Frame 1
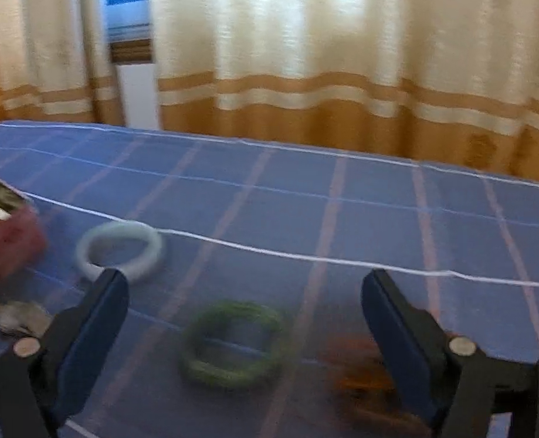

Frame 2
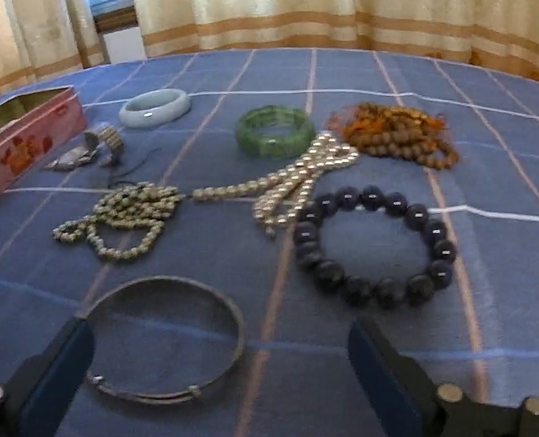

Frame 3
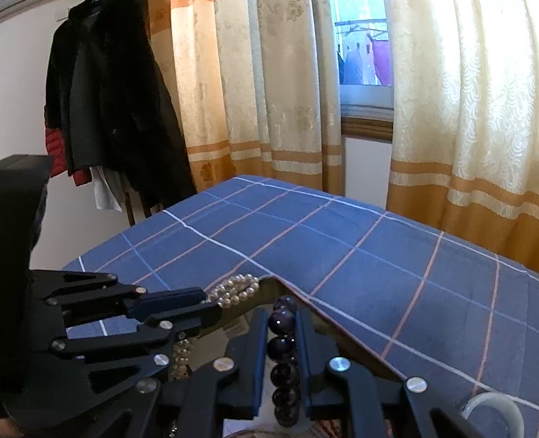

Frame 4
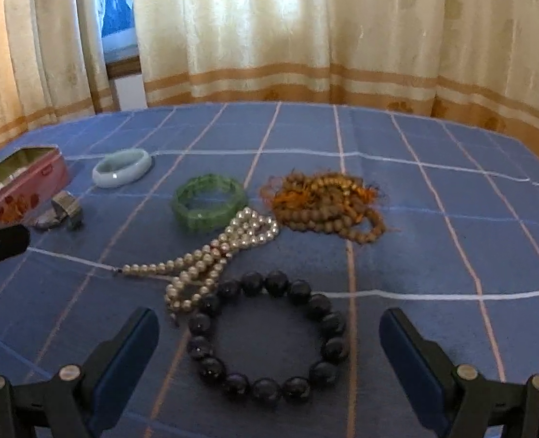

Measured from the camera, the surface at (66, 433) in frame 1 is 150 millimetres away.
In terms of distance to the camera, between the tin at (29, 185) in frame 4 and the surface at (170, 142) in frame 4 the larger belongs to the surface at (170, 142) in frame 4.
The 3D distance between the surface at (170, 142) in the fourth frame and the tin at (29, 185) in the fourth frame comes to 191 millimetres.
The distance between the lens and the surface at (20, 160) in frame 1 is 421 millimetres.
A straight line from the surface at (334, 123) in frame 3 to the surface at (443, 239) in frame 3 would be 529 millimetres long.
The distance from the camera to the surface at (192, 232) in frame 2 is 183 millimetres.
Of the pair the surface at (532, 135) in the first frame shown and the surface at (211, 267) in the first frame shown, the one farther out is the surface at (532, 135) in the first frame shown.
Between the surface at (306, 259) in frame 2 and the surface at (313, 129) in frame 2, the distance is 127 millimetres.
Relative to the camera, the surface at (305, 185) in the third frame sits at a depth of 745 millimetres.
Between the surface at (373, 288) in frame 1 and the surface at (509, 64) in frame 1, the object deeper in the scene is the surface at (509, 64) in frame 1.
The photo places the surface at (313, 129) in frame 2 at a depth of 249 millimetres.
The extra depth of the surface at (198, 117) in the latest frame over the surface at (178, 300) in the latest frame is 270 millimetres.
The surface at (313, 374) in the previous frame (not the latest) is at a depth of 65 millimetres.
